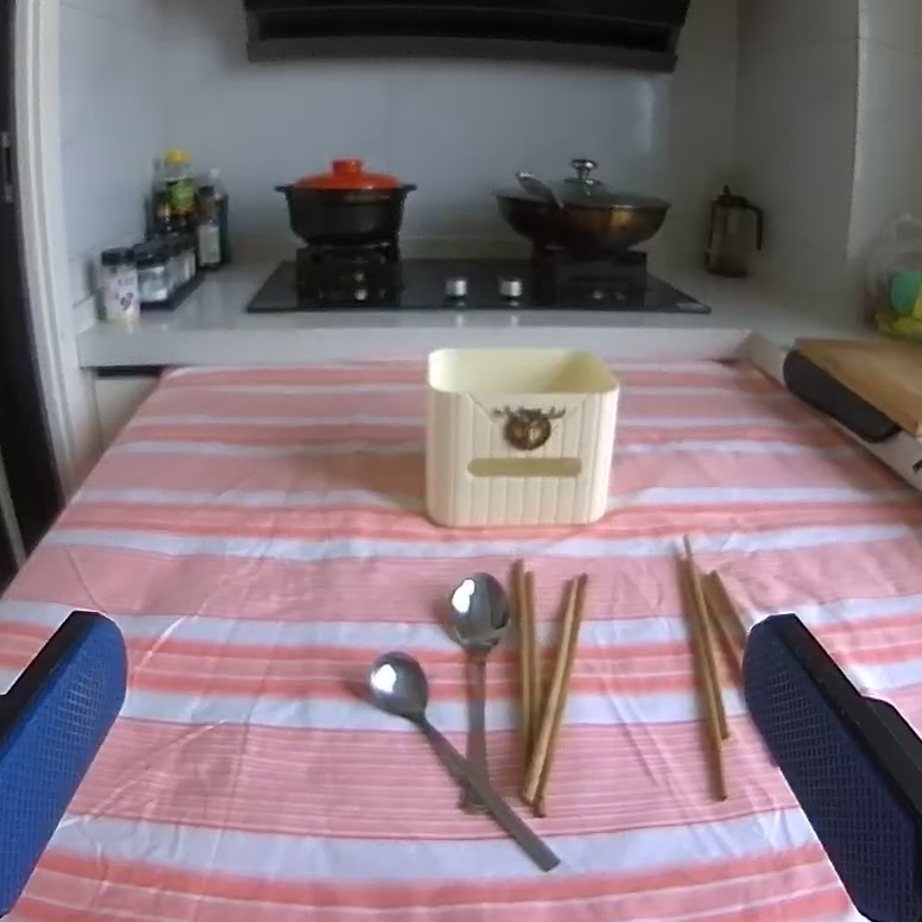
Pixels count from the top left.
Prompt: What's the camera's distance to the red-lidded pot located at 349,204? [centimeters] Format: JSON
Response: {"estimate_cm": 120.3}

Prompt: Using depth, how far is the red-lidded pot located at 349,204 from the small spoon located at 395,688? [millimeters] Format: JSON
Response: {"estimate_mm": 940}

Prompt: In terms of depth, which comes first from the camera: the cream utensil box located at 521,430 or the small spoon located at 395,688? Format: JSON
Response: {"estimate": "small spoon"}

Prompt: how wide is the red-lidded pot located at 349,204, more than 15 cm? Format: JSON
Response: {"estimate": true}

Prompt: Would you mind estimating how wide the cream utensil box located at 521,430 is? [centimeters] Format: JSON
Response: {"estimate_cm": 15.9}

